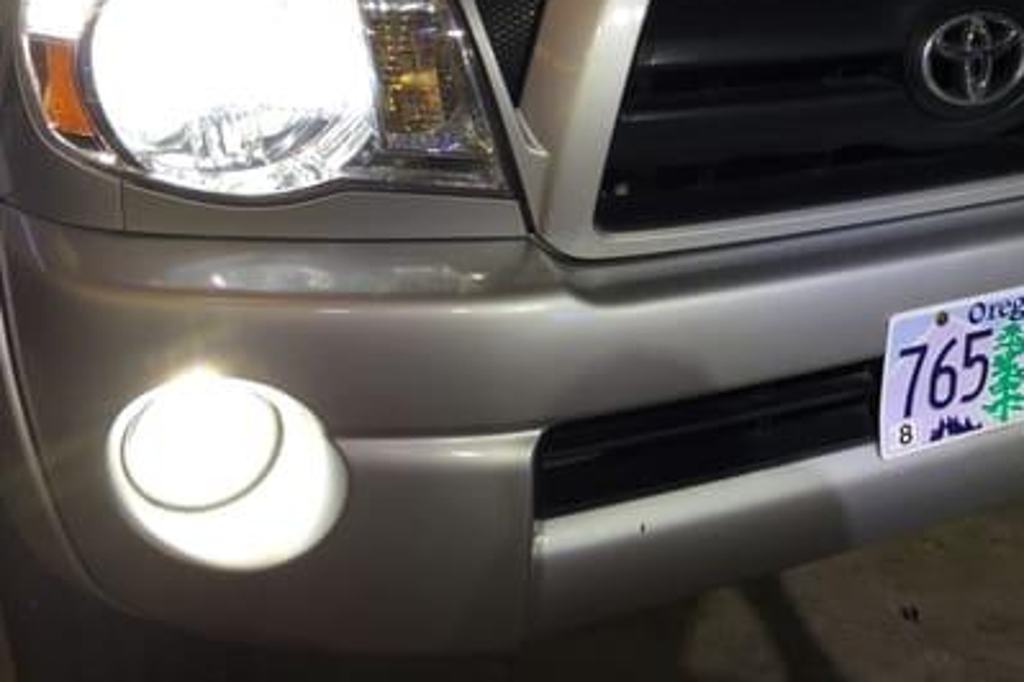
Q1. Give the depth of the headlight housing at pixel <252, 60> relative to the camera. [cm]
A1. 187 centimeters from the camera.

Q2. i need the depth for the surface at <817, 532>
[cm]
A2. It's roughly 202 centimeters from the lens.

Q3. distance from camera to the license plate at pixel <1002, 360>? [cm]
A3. Roughly 210 centimeters.

